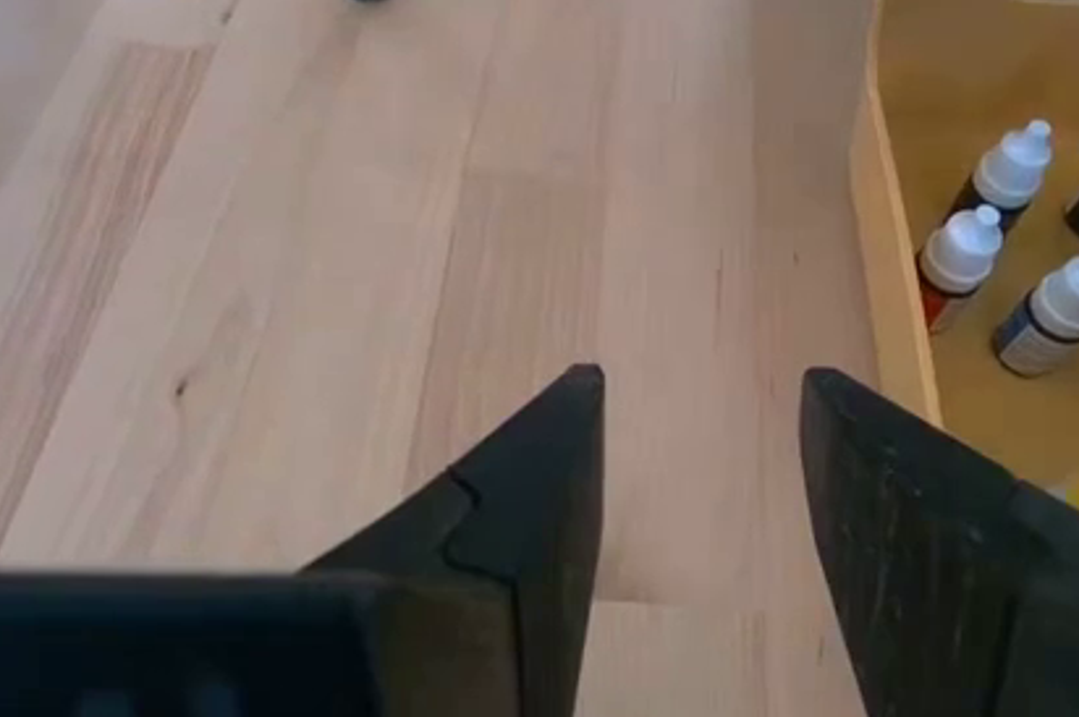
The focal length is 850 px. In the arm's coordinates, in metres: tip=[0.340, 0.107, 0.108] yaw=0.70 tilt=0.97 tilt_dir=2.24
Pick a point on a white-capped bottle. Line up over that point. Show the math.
White-capped bottle: pixel (954, 262)
Spot straight below the gripper: (656, 630)
Error right in the image ~ 0.076 m
Error up in the image ~ 0.082 m
Image right, in the arm's axes = (cos(yaw), sin(yaw)) = (cos(0.70), sin(0.70)) = (0.765, 0.644)
Image up, in the arm's axes = (-sin(yaw), cos(yaw)) = (-0.644, 0.765)
Move = error right * image right + error up * image up = 0.076 * (0.765, 0.644) + 0.082 * (-0.644, 0.765) = (0.005, 0.112) m
New position = tip + move = (0.340, 0.107) + (0.005, 0.112) = (0.345, 0.219) m
Distance to move = sqrt(0.005**2 + 0.112**2) = 0.112 m
Lined up already (within 0.02 m)? 0.112 >= 0.02, so no
